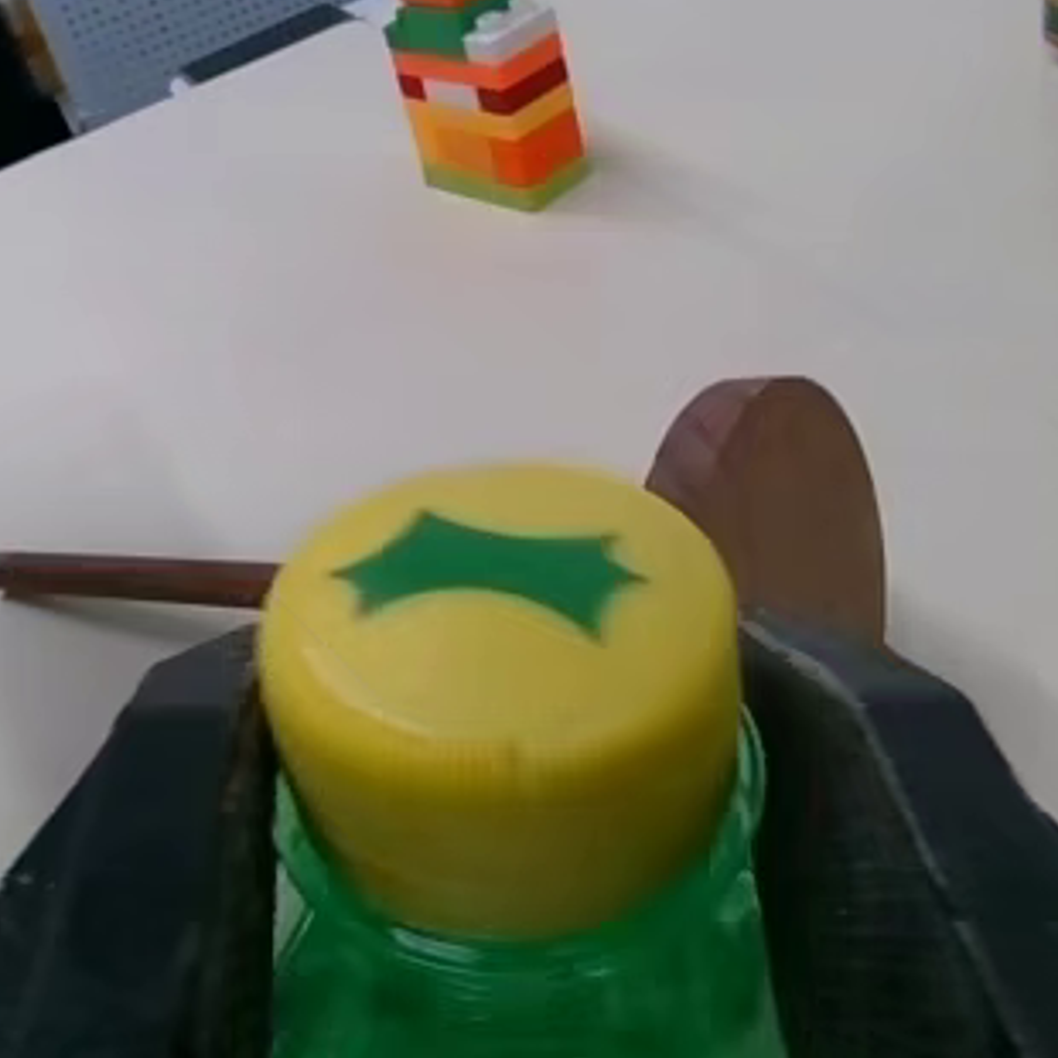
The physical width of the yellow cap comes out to 0.027 metres.
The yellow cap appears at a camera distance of 0.076 metres.
